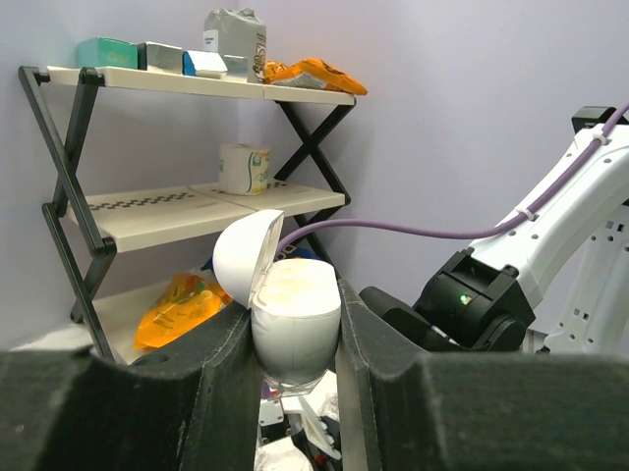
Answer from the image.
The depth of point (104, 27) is 25.4 in.
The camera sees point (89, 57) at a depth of 20.7 in.
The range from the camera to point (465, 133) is 29.2 in.
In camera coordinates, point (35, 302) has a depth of 25.6 in.
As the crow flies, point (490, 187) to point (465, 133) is 4.6 in.
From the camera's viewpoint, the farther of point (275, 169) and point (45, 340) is point (275, 169).
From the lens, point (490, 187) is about 29.3 in away.
